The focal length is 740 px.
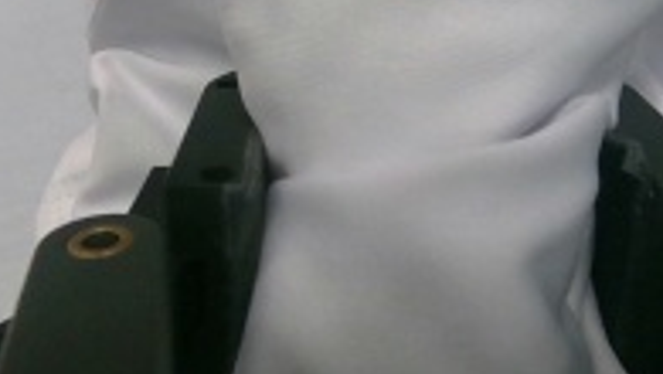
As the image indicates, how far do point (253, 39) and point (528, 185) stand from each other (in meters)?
0.038

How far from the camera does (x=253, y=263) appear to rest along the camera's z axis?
8.7 centimetres

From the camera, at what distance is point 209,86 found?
10.6 centimetres

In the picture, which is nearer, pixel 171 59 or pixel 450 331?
pixel 450 331

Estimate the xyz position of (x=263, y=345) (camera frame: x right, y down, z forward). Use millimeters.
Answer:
(-8, 18, 84)

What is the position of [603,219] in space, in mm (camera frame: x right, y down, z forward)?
(33, 4, 88)

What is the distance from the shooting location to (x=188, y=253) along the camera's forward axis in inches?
3.26

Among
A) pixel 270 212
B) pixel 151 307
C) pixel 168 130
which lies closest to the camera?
pixel 151 307

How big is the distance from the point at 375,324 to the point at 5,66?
0.138 m

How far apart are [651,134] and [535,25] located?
21mm

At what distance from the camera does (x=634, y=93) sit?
102 mm

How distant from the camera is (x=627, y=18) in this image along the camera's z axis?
0.297 ft

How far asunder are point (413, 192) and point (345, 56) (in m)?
0.019

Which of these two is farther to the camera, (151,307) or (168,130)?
(168,130)

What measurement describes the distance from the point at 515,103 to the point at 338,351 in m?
0.035

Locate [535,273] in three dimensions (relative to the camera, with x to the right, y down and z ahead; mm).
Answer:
(23, 10, 81)

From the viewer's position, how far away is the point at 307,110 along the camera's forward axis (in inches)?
3.51

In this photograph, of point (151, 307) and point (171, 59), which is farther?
point (171, 59)

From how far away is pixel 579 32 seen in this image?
87 millimetres

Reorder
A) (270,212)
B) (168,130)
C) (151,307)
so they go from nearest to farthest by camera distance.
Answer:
(151,307) → (270,212) → (168,130)

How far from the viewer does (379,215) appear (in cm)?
8.2

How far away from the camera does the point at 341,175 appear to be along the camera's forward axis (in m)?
0.085
